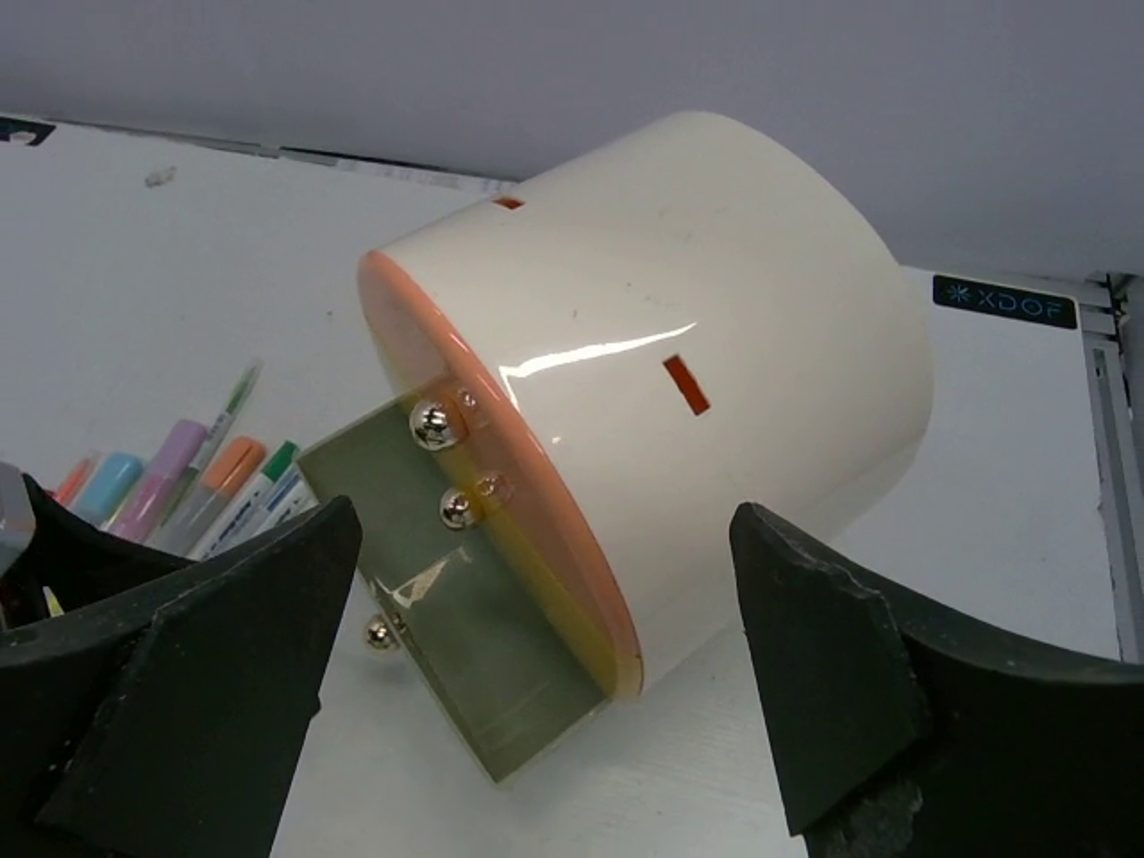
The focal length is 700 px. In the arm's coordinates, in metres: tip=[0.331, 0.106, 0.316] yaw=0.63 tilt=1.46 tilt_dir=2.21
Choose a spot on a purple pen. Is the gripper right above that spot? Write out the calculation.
Purple pen: pixel (149, 499)
Where the gripper would land: (578, 718)
Gap right in the image ≈ -0.300 m
Gap up in the image ≈ 0.156 m
Image right, in the arm's axes = (cos(yaw), sin(yaw)) = (cos(0.63), sin(0.63)) = (0.808, 0.589)
Image up, in the arm's axes = (-sin(yaw), cos(yaw)) = (-0.589, 0.808)
Move = gap right × image right + gap up × image up = -0.300 × (0.808, 0.589) + 0.156 × (-0.589, 0.808) = (-0.334, -0.051) m
Goal = tip + move = (0.331, 0.106) + (-0.334, -0.051) = (-0.003, 0.055) m
Distance to move = √((-0.334)² + (-0.051)²) = 0.338 m
Lined up (within 0.02 m)? 0.338 ≥ 0.02, so no
